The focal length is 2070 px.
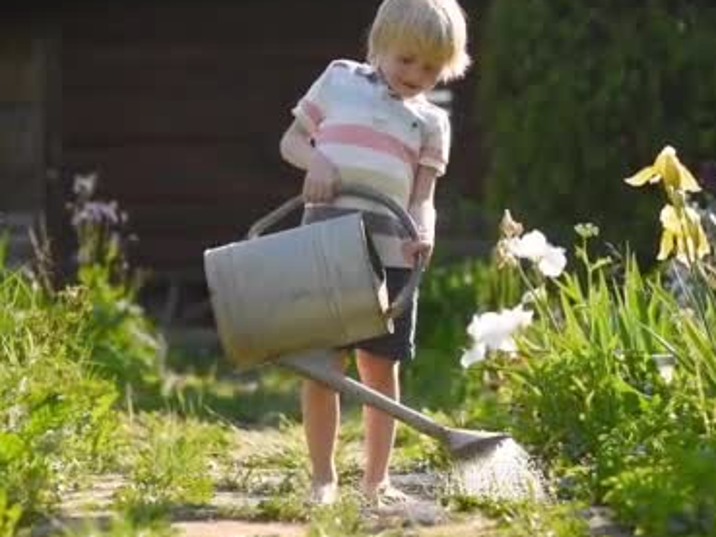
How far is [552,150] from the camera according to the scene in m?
9.30

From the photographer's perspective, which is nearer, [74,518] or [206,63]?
[74,518]

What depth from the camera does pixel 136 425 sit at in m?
6.91

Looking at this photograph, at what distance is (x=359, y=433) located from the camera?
6987 millimetres

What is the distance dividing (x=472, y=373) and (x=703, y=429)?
2.85m

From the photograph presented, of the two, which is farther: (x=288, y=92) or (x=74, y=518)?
(x=288, y=92)

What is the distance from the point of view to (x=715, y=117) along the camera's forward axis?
29.9ft

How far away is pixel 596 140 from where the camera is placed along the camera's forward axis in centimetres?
920

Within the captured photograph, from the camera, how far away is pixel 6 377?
15.5 feet

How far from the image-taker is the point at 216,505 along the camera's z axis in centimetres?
465

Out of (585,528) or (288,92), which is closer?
(585,528)

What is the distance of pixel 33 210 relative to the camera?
1222cm

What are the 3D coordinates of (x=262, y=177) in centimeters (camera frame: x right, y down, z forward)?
(-55, -53, 1199)

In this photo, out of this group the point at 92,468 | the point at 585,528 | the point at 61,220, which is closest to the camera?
the point at 585,528

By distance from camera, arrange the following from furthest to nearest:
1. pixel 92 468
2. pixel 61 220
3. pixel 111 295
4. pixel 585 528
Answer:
pixel 61 220 → pixel 111 295 → pixel 92 468 → pixel 585 528

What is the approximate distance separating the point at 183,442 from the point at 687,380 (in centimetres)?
139

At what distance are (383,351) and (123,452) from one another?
3.75ft

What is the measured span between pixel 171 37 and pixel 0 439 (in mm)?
8024

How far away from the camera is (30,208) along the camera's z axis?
12.3 metres

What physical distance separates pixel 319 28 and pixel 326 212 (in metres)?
7.33

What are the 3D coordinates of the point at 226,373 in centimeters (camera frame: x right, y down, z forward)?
(-64, 51, 1017)

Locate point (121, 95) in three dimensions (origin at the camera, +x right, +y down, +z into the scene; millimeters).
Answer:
(-1374, -1003, 12080)

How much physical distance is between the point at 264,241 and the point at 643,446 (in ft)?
3.14
